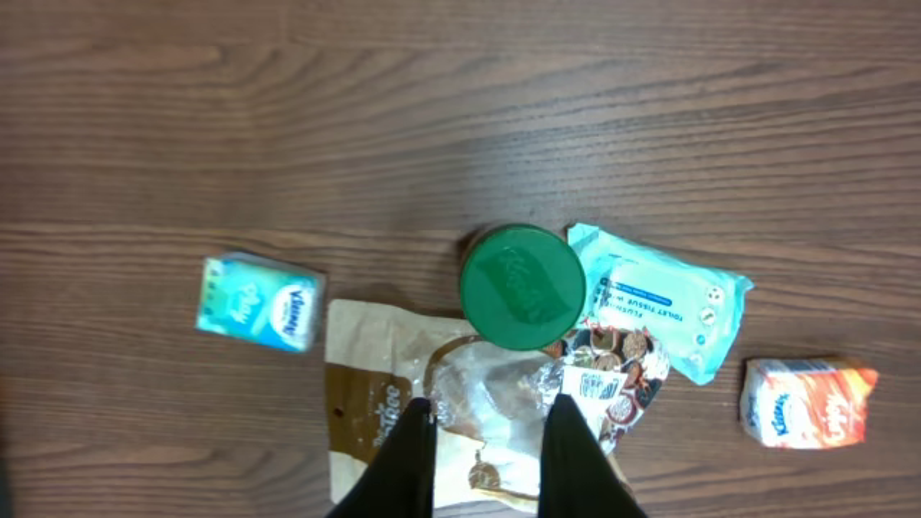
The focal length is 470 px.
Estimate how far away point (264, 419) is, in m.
0.337
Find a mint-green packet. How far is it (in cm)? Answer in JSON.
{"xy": [261, 307], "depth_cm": 29.7}
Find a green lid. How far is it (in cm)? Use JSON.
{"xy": [523, 275], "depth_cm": 24.0}
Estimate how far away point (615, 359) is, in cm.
28.9
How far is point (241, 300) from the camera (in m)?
0.297
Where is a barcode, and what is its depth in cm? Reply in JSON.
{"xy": [596, 389], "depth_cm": 28.8}
